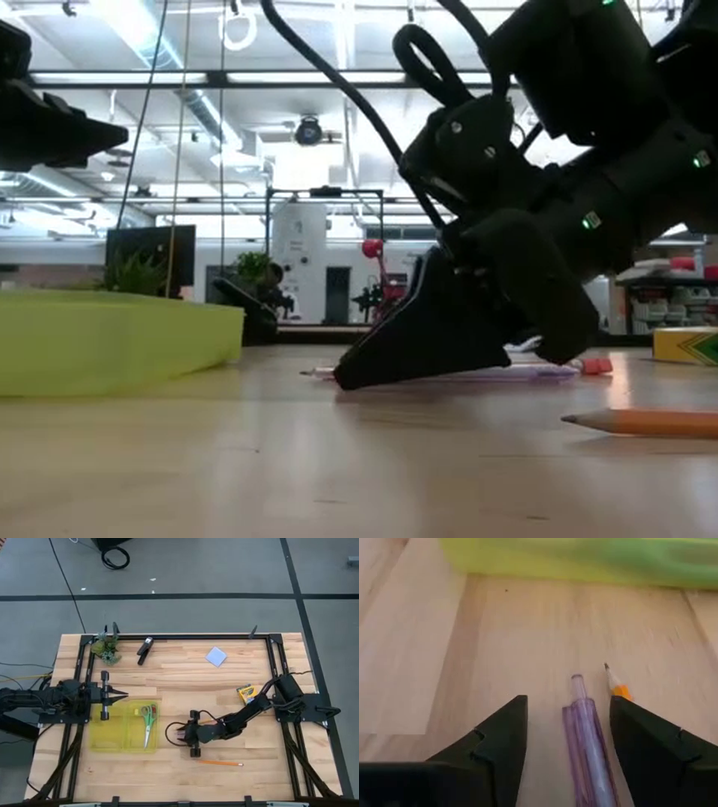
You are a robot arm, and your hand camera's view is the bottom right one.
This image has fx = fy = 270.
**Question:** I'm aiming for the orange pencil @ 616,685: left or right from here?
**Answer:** right

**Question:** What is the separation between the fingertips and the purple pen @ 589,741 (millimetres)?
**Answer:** 15

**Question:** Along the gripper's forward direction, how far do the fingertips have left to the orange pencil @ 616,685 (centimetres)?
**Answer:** 1.4

